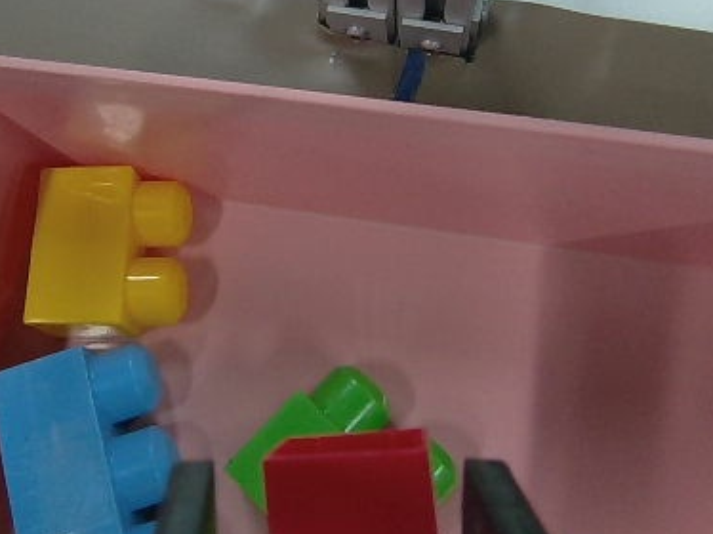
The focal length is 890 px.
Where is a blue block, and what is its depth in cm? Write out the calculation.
Pixel: (84, 473)
Edges: (7, 493), (174, 460)
Span in the image = √((174 − 7)² + (493 − 460)²) = 170 px
Actual span ≈ 6.1 cm
Depth = focal length × actual span ÷ span in the image = 890 × 6.1 ÷ 170 = 31.9 cm
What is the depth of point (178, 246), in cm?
37.5
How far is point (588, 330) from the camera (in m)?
0.34
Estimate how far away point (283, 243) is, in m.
0.37
